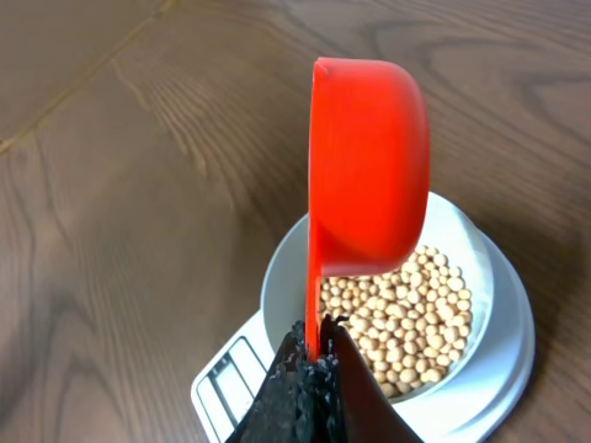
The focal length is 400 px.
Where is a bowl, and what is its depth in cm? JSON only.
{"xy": [450, 231], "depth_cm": 20.6}
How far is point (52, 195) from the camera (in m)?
0.585
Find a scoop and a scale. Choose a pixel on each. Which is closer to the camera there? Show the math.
Scoop: at (367, 124), depth ≈ 9.0 cm
Scale: at (458, 416), depth ≈ 19.7 cm
Comparison: 9.0 < 19.7
Closer: scoop
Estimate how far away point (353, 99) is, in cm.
9.2
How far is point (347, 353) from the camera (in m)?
0.077
